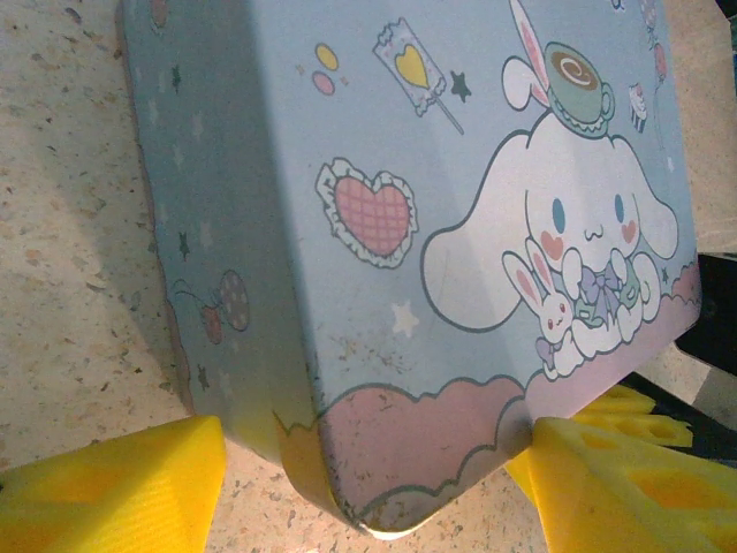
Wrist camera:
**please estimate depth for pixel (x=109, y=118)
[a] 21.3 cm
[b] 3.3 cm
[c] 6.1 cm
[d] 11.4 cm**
[d]

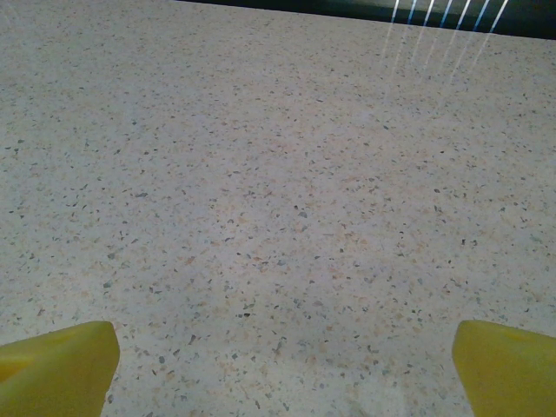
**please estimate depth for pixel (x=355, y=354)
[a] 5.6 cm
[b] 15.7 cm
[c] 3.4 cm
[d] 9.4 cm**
[b]

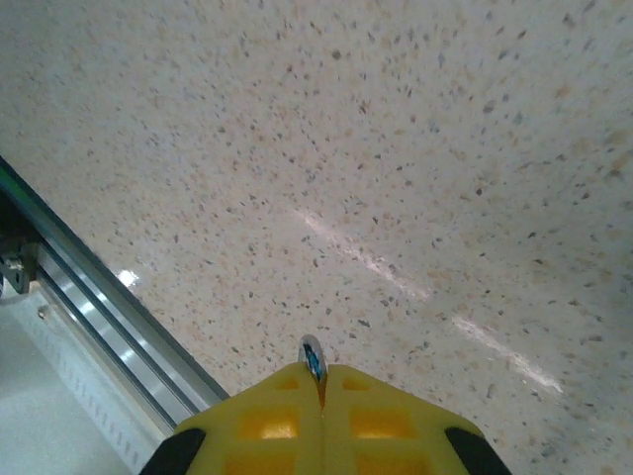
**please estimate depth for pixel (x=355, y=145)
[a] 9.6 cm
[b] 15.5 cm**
[b]

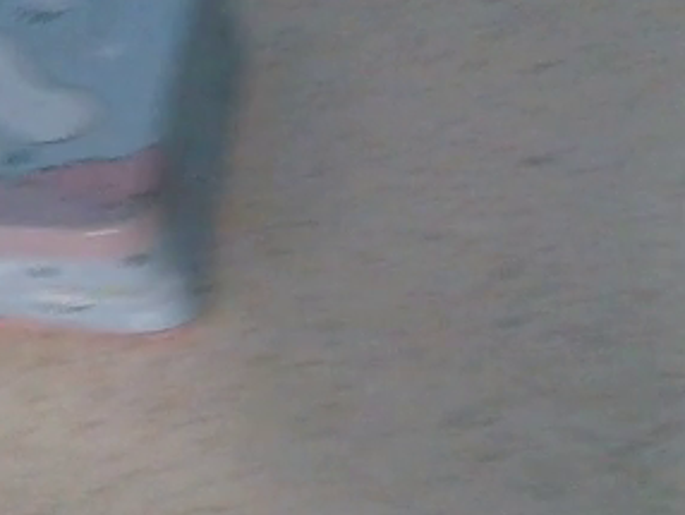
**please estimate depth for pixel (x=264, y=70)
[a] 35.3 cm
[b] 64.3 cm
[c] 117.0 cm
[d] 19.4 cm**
[a]

